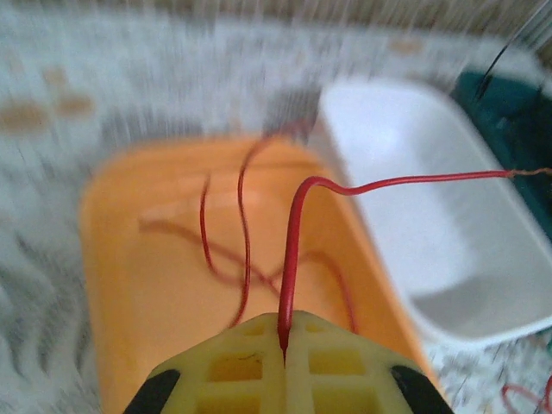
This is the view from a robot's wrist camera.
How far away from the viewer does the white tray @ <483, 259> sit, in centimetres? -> 31.5 cm
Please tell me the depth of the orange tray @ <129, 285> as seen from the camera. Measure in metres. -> 0.222 m
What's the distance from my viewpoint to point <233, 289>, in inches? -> 9.7 in
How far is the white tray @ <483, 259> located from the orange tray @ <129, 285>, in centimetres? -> 30.7 cm
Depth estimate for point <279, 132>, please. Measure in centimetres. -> 34.8 cm
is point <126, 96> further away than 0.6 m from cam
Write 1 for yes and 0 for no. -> 0
